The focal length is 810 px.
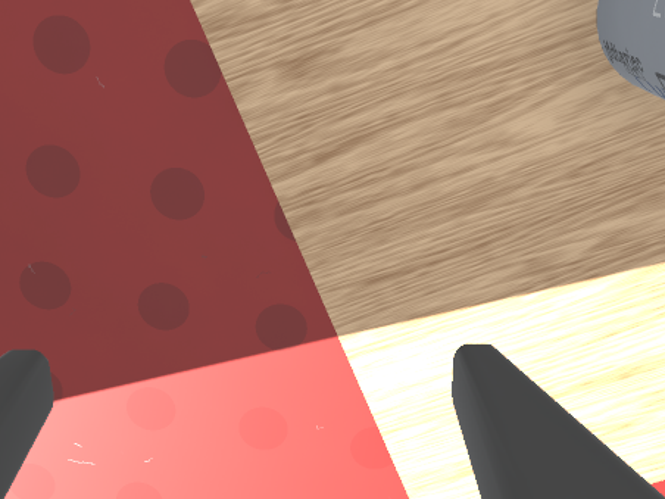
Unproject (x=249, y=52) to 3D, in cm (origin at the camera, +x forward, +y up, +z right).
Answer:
(32.8, 8.0, -3.4)

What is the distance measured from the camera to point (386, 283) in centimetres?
36.2

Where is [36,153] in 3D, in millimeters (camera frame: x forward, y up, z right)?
(346, 41, -128)

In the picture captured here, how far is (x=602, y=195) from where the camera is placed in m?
0.35

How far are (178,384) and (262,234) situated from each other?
0.284 feet

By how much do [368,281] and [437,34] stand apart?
11.1 cm

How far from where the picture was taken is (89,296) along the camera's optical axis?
0.37 metres

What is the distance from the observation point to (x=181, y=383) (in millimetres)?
384

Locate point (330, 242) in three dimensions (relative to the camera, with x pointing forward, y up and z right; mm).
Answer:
(356, 3, -1)

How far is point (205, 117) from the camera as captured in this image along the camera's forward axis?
0.34 m

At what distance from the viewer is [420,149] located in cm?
34.1

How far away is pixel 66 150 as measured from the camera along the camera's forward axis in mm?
345

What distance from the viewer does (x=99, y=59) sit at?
0.33 meters

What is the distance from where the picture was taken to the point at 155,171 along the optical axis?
0.35 meters

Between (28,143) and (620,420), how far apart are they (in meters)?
0.30
